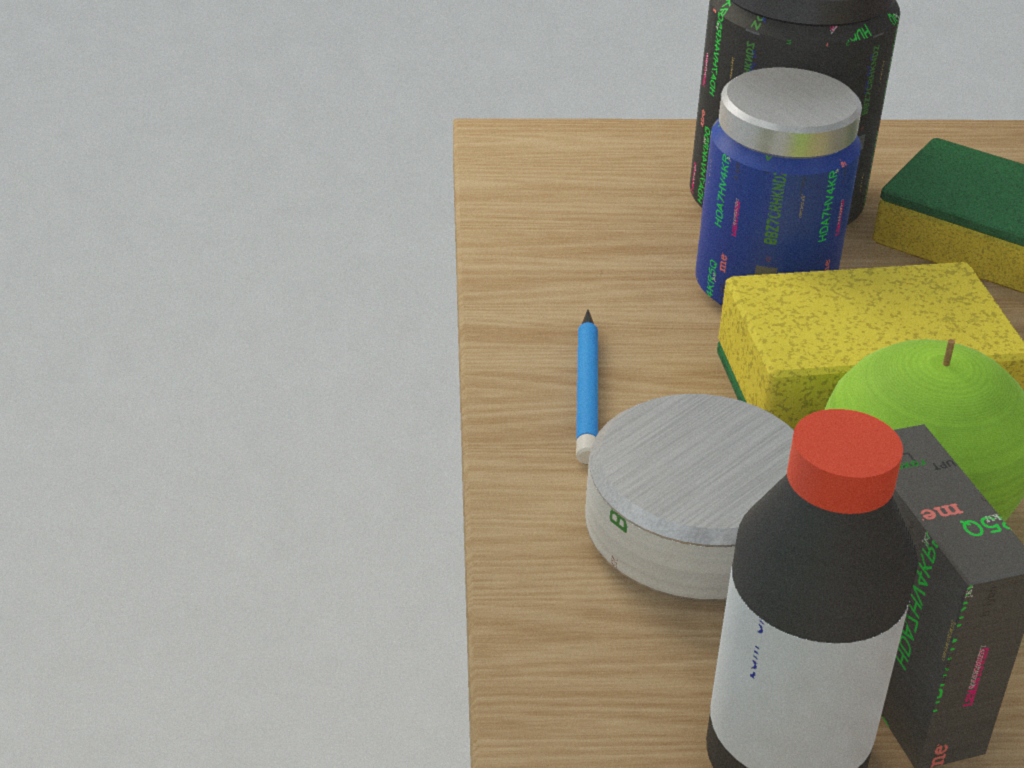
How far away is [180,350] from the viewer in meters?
2.098

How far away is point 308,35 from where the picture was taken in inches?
114.14

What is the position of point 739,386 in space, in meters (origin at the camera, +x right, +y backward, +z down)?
(0.095, -0.655, 0.001)

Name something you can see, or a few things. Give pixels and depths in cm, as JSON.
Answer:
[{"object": "box", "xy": [952, 610], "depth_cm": 46.3}, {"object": "can", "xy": [681, 488], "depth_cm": 55.7}]

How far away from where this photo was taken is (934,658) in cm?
47.8

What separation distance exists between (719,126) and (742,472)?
18.4cm

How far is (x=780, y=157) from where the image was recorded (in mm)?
654

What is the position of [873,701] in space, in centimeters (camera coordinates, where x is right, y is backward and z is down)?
(10.8, -46.5, 9.5)

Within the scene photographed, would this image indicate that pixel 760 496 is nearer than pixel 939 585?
No

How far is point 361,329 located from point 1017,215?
148.9 cm

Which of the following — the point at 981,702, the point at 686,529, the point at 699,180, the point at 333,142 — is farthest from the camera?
the point at 333,142

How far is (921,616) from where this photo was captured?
1.581 ft

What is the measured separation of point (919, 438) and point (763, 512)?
85mm

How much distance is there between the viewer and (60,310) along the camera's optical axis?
216.5 cm

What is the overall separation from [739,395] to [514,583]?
145mm

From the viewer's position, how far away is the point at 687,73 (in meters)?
2.813

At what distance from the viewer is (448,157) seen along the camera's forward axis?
2.542m

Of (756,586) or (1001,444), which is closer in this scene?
(756,586)
